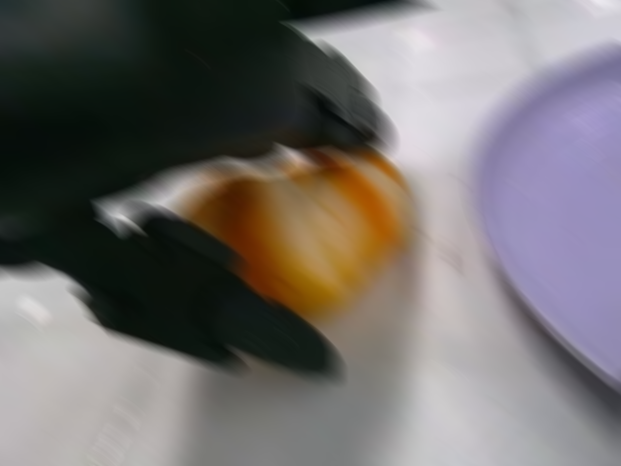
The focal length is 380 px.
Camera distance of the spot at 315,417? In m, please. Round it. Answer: 0.12 metres
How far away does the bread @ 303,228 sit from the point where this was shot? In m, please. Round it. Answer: 0.14 metres
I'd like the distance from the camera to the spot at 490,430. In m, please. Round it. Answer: 0.11 metres
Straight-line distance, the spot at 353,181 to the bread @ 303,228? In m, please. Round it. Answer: 0.03 metres
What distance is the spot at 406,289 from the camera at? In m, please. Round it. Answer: 0.15 metres
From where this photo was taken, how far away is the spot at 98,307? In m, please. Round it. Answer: 0.08 metres
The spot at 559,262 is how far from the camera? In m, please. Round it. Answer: 0.13 metres
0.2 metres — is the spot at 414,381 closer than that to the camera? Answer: yes
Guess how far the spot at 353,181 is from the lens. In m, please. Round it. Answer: 0.15 metres
